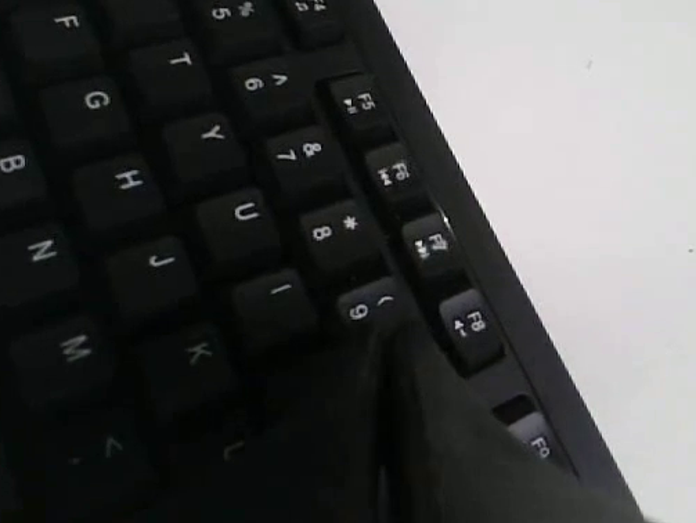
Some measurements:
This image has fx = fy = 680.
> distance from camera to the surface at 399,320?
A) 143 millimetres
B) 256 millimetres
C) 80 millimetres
A
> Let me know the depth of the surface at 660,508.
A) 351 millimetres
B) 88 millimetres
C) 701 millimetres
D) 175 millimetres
D
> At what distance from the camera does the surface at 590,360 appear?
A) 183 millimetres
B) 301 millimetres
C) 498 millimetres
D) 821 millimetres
A
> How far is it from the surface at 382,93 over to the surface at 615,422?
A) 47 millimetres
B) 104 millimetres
B
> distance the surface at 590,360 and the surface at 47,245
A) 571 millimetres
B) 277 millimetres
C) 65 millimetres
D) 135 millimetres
D
